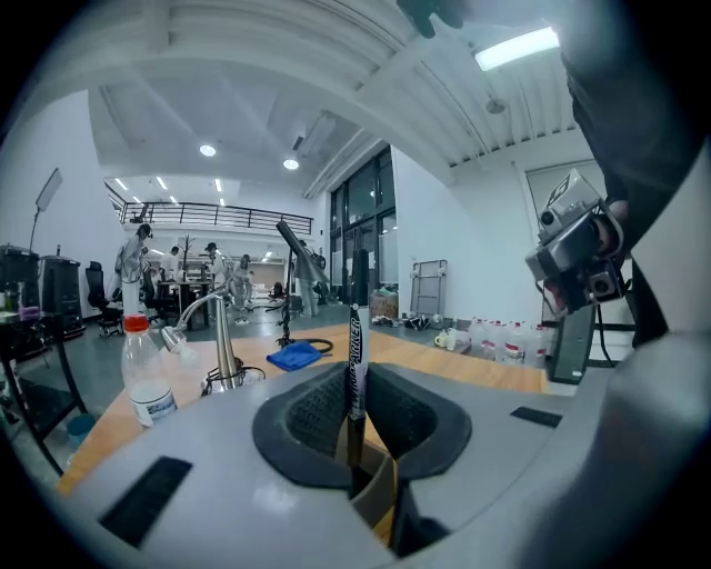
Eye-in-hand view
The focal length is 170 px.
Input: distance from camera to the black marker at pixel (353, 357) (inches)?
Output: about 3.6 inches
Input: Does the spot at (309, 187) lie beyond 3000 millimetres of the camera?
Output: yes
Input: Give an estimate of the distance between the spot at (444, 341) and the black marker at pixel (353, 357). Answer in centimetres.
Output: about 220.3 centimetres
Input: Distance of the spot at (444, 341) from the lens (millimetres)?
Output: about 1868 millimetres
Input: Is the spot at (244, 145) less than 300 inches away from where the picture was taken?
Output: yes
